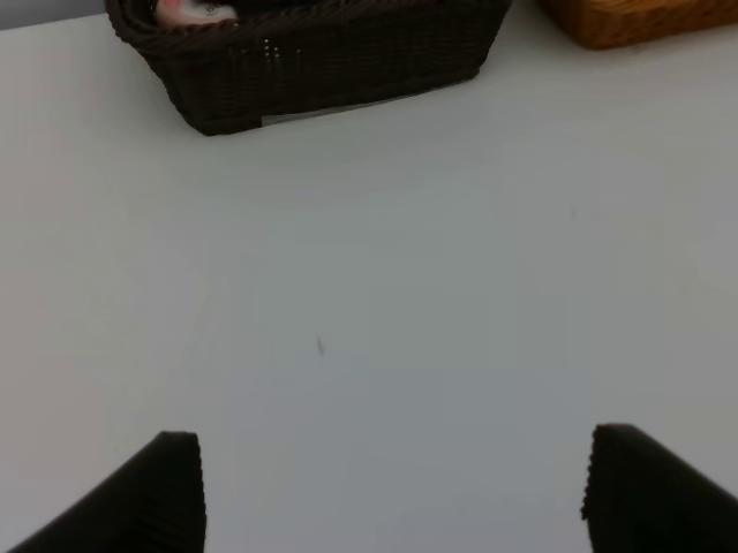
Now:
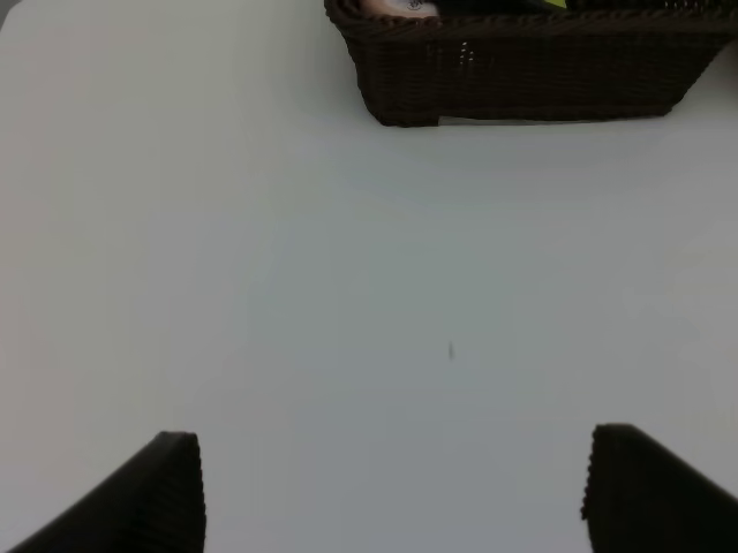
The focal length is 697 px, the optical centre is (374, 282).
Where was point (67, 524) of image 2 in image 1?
on the gripper
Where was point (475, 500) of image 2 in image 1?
[371, 483]
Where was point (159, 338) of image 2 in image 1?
[10, 406]
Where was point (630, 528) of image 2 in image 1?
on the gripper
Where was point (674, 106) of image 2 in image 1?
[480, 67]
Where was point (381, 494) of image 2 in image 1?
[278, 504]
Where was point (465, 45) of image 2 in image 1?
[267, 42]
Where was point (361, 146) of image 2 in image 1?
[188, 162]
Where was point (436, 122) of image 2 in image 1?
[259, 123]
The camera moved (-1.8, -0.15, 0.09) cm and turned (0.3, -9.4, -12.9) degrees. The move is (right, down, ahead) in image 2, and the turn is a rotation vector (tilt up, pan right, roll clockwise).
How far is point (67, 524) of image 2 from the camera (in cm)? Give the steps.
In image 1: it moves with the camera, so can't triangulate
Estimated depth ≈ 8.8 cm
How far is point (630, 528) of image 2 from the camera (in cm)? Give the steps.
In image 1: it moves with the camera, so can't triangulate
Estimated depth ≈ 10.6 cm
